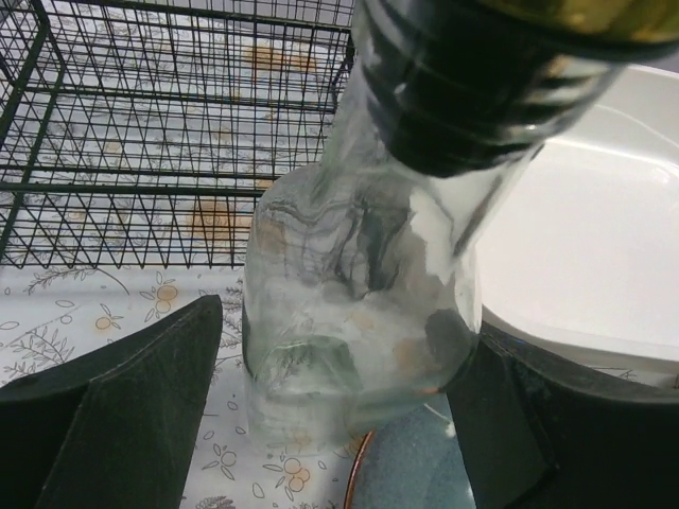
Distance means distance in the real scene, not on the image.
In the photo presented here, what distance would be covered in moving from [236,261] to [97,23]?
29.7 centimetres

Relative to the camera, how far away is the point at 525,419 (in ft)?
0.27

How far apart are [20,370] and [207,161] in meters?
0.19

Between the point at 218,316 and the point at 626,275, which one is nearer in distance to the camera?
the point at 218,316

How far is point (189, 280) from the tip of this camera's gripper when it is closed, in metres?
0.17

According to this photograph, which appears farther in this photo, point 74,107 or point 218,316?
point 74,107

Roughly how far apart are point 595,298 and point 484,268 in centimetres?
9.5

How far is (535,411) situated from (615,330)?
306 millimetres

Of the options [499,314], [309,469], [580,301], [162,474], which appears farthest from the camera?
[580,301]

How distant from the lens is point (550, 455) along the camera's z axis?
0.07 meters

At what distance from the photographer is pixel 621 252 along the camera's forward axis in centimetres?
36.2

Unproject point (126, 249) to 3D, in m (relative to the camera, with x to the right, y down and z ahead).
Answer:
(-0.143, -0.006, 0.289)

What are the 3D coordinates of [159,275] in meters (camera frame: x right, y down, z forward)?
(-0.118, 0.012, 0.285)

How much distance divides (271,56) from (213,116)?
8.2 centimetres

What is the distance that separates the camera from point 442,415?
0.25 metres

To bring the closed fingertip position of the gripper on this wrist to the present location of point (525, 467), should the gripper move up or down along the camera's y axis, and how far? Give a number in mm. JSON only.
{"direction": "down", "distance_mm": 23}

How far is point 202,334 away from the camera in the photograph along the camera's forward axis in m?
0.13

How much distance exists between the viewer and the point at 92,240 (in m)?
0.29

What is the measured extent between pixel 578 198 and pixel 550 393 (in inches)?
14.84

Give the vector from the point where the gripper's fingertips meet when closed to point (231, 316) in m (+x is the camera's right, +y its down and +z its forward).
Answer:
(-0.065, 0.021, 0.129)

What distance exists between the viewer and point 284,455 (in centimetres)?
24.2

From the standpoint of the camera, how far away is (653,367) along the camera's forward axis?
0.885 ft

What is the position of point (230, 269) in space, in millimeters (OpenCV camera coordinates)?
(-71, 8, 296)

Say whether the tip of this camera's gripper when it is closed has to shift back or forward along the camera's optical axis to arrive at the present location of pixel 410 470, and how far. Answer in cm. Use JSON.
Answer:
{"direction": "forward", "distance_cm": 8.7}

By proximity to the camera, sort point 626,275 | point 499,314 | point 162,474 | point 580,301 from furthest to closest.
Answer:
point 626,275
point 580,301
point 499,314
point 162,474

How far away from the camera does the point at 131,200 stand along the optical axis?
0.31m

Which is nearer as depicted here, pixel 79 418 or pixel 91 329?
pixel 79 418
